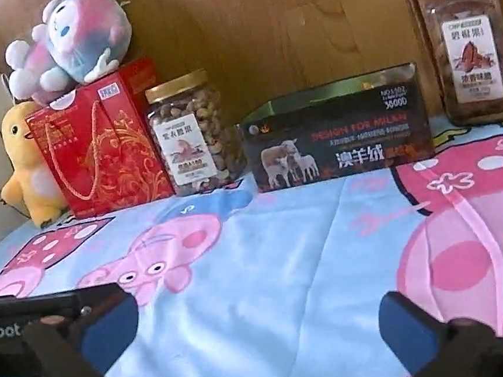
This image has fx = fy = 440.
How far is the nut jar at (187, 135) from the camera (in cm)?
58.9
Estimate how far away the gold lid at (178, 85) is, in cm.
58.2
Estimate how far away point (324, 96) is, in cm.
53.0
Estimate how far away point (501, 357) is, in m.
0.076
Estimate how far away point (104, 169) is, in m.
0.622
